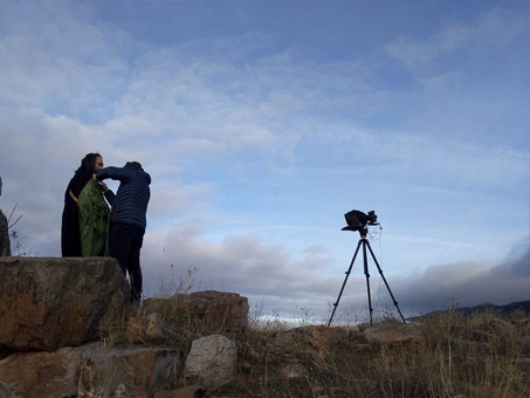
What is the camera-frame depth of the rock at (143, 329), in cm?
514.5
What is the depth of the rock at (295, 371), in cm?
513.3
